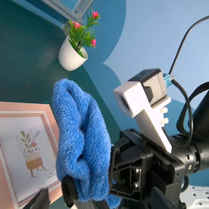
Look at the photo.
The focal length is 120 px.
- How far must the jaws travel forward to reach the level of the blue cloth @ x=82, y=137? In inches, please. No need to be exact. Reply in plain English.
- For the fingertips to be even with the blue cloth @ x=82, y=137, the arm must advance 1 in.
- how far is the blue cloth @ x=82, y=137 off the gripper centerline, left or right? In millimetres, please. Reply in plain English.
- Compared with the fingertips, the blue cloth @ x=82, y=137 sits off to the side by 16 mm to the left.
